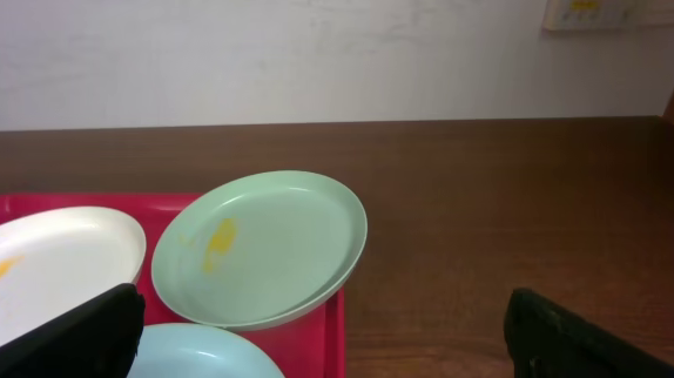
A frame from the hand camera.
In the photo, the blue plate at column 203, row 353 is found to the left of the gripper.
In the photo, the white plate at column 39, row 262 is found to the left of the gripper.
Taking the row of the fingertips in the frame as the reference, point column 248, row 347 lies below it.
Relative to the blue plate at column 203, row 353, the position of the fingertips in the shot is higher.
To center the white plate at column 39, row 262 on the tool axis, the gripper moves 26.1 cm left and 15.4 cm down.
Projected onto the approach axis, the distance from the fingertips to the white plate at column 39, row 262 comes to 20.5 cm.
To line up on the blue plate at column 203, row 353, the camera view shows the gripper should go down.
